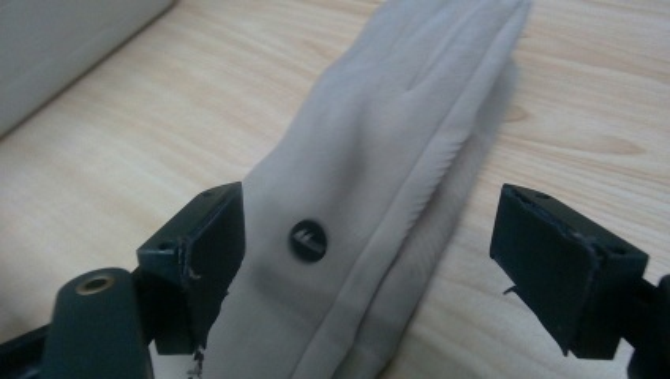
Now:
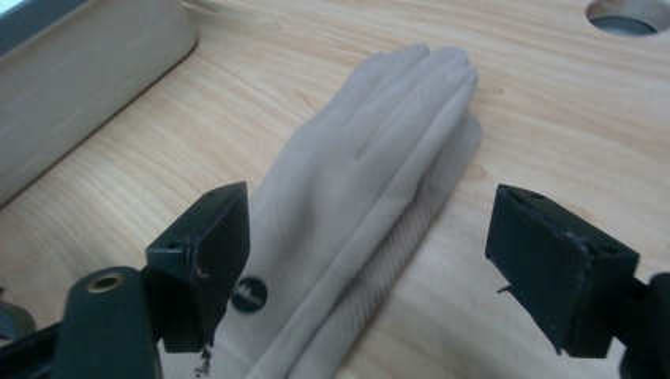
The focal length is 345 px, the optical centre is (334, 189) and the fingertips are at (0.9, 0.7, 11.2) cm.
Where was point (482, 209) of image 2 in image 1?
[530, 149]
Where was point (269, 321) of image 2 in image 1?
[331, 272]
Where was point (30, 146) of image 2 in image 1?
out of view
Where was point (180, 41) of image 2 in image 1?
out of view
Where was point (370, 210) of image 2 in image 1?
[427, 146]
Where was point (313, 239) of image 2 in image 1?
[366, 180]
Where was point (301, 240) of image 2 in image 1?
[353, 183]
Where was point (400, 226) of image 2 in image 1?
[454, 165]
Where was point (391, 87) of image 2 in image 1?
[429, 21]
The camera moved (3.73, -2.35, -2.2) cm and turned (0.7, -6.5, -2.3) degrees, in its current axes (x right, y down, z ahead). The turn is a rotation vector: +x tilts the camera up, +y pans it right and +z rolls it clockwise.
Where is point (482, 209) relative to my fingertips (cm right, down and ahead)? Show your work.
Match in image 1: (530, 149)
Lens distortion: small
Without the rotation = (530, 149) rotated by (-0.7, 6.5, 2.3) degrees = (587, 160)
Shift in x = 587 - 482 = 105 px
Pixels from centre = 587 - 334 = 253 px
Depth = (focal length · move right - pixels from centre · move ahead) / shift = (345 · 3.73 - 253 · (-2.2)) / 105 = (1286.85 - (-556.6)) / 105 = 1843.45 / 105 = 17.6 cm
Right of the camera = (x - centre x) · depth / focal length = (482 - 334) · 17.6 / 345 = 7.6 cm
Down from the camera = (y - centre y) · depth / focal length = (209 - 189) · 17.6 / 345 = 1.0 cm
Offset = (right, down, depth) - fingertips = (7.6, 1.0, 17.6) - (0.9, 0.7, 11.2) = (6.7, 0.3, 6.4) cm
If I closed now, would that point be between the fingertips? no
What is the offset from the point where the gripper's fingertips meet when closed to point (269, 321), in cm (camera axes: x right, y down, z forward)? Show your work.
Match in image 1: (331, 272)
Lens distortion: small
Without the rotation = (331, 272) rotated by (-0.7, 6.5, 2.3) degrees = (367, 277)
Shift in x = 367 - 269 = 98 px
Pixels from centre = 367 - 334 = 33 px
Depth = (focal length · move right - pixels from centre · move ahead) / shift = (345 · 3.73 - 33 · (-2.2)) / 98 = (1286.85 - (-72.6)) / 98 = 1359.45 / 98 = 13.9 cm
Right of the camera = (x - centre x) · depth / focal length = (269 - 334) · 13.9 / 345 = -2.6 cm
Down from the camera = (y - centre y) · depth / focal length = (321 - 189) · 13.9 / 345 = 5.3 cm
Offset = (right, down, depth) - fingertips = (-2.6, 5.3, 13.9) - (0.9, 0.7, 11.2) = (-3.5, 4.6, 2.7) cm
If I closed now, would that point be between the fingertips? no
